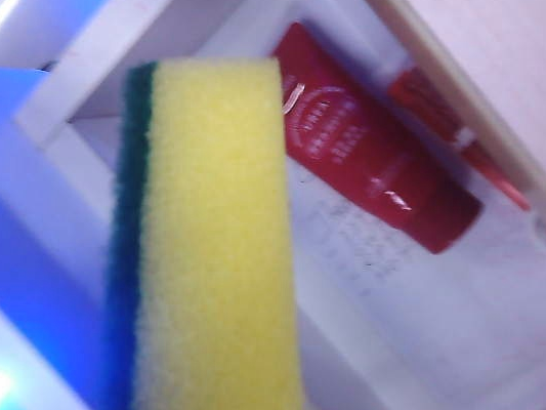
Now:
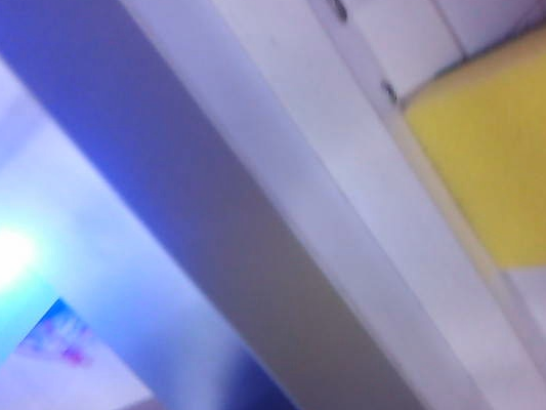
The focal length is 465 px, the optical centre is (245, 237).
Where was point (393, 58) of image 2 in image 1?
hidden
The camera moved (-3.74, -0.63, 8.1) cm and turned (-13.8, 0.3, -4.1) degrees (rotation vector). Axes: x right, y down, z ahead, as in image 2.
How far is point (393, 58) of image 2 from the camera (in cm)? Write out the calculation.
Match in image 1: hidden, so can't triangulate
Depth ≈ 16.4 cm
